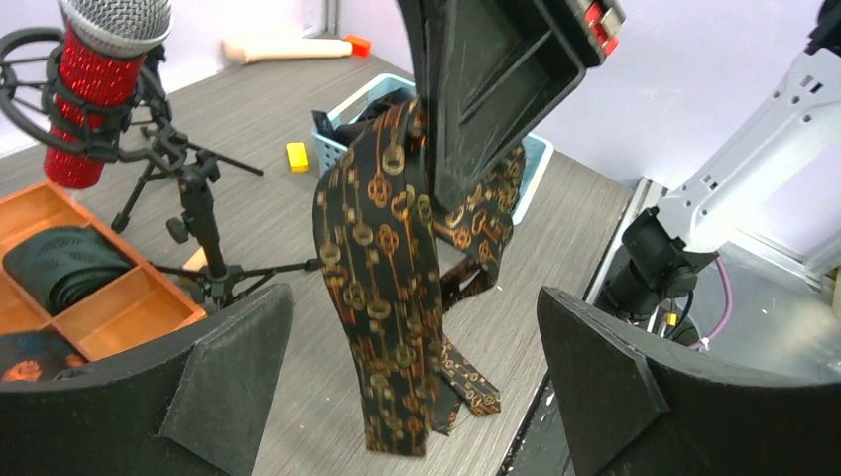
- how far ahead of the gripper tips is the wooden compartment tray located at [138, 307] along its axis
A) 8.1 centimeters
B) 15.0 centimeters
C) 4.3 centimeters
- B
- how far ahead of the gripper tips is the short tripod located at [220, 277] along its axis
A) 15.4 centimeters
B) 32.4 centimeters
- A
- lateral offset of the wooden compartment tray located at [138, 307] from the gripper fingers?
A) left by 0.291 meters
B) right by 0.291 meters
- A
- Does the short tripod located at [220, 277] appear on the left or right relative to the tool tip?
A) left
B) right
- A
